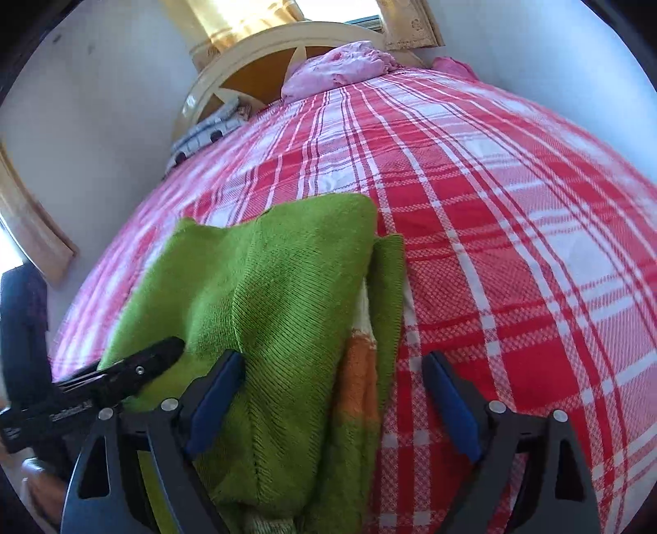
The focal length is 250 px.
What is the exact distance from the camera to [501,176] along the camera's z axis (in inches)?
6.45

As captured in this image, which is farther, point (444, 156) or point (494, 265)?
point (444, 156)

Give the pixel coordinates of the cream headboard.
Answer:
[255,62]

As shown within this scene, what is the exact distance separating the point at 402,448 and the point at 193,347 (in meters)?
0.121

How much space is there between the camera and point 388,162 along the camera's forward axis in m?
0.237

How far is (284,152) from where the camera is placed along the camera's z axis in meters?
0.374

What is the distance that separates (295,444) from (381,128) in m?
0.375

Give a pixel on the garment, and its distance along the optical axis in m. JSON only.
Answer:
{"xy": [283, 288], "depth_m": 0.116}

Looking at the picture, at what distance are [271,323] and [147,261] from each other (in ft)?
1.271

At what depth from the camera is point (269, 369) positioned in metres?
0.095

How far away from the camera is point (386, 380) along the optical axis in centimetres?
10.4

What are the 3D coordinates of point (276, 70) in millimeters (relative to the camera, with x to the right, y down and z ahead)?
(-342, -1317, 1130)

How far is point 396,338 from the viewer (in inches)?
4.55

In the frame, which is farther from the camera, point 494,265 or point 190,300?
point 190,300

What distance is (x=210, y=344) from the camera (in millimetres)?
120

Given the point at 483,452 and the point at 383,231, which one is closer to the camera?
the point at 483,452

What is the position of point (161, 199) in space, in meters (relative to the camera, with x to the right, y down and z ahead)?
(-0.607, -0.292, 0.712)

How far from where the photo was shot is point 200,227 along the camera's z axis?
0.732ft

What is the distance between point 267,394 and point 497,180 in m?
0.221
